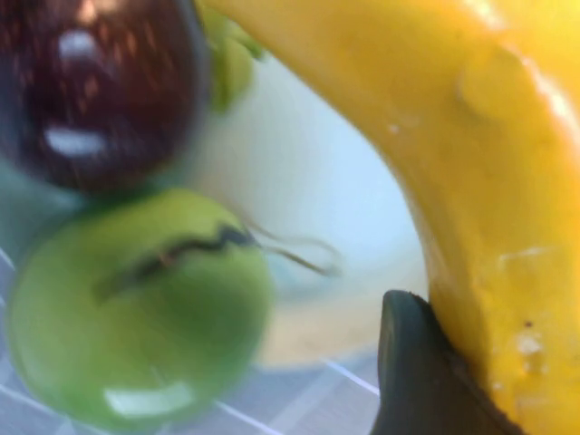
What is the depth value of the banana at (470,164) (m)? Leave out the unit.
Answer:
0.070
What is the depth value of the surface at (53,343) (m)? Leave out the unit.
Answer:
0.150
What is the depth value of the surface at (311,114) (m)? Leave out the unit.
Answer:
0.193
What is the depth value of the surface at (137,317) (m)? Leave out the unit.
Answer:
0.150
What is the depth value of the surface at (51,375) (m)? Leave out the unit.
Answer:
0.153
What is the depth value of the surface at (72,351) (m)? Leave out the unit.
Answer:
0.149
